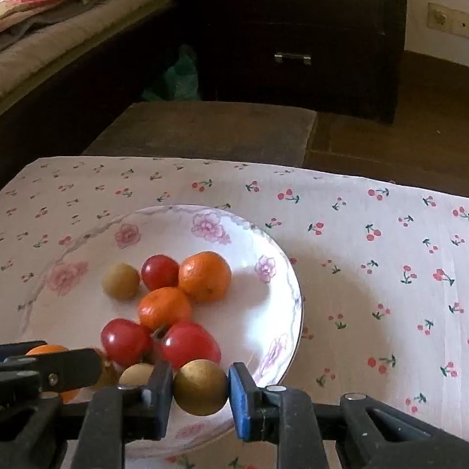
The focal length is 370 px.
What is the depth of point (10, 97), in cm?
42.7
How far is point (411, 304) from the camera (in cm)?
22.6
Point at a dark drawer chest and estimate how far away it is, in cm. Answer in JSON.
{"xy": [299, 24], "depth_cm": 69.0}
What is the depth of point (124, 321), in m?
0.22
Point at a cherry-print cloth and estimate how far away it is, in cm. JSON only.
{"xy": [425, 295], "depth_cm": 22.7}
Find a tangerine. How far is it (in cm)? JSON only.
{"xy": [204, 273], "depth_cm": 23.3}
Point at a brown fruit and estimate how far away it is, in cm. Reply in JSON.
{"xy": [199, 384], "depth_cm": 13.2}
